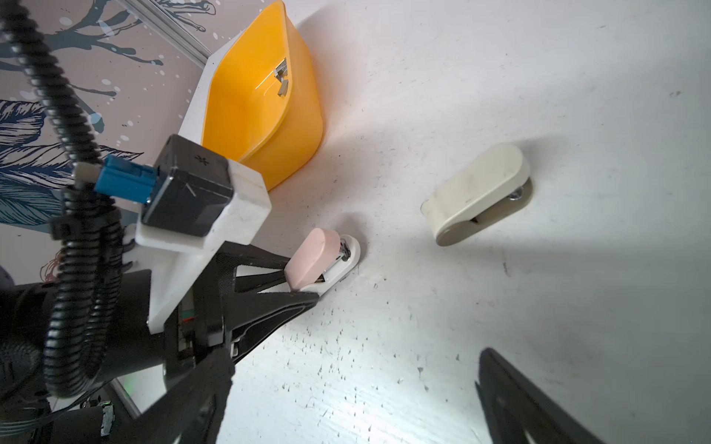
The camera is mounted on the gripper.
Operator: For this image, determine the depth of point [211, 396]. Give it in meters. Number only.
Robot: 0.081
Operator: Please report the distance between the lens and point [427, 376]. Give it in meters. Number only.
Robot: 0.158
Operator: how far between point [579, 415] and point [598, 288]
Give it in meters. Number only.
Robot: 0.058
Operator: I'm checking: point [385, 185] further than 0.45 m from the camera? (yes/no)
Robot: no
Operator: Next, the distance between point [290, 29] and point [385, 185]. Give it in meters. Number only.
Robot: 0.225
